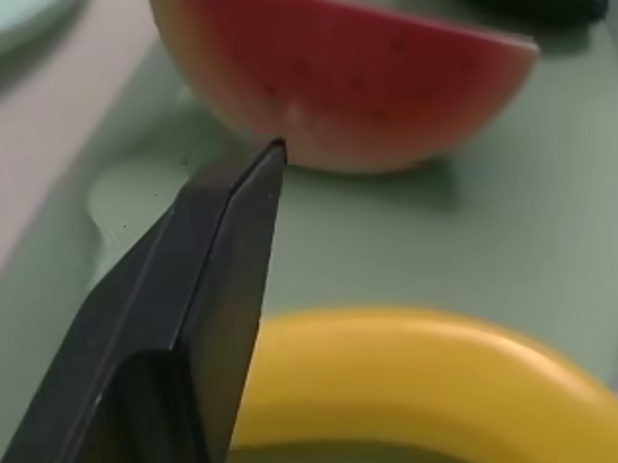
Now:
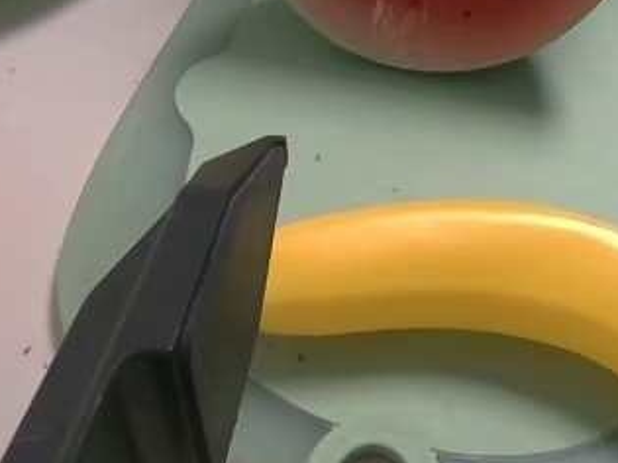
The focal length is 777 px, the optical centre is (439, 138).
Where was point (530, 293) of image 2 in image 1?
[422, 404]
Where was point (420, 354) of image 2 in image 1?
out of view
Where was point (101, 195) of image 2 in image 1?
[3, 302]
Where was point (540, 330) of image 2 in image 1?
[433, 442]
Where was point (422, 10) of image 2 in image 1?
[334, 114]
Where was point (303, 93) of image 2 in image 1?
hidden
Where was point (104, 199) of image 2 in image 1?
[7, 306]
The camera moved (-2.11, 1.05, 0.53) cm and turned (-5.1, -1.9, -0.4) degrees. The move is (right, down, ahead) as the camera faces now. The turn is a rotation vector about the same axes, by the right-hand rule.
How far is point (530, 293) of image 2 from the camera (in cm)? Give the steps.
In image 1: (422, 404)
Lens distortion: small
Corrected for the turn = (422, 404) rotated by (5.1, 1.9, 0.4) degrees = (446, 329)
Parallax in x = 446 − 530 = -84 px
Pixels from centre = 446 − 439 = 7 px
Depth = (focal length × move right − pixels from centre × move ahead) ÷ parallax = (777 × (-2.11) − 7 × 0.53) ÷ (-84) = (-1639.47 − 3.71) ÷ (-84) = -1643.18 ÷ (-84) = 19.6 cm
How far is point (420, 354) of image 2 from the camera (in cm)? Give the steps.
In image 1: out of view, so can't triangulate
Depth by eye ≈ 21.0 cm
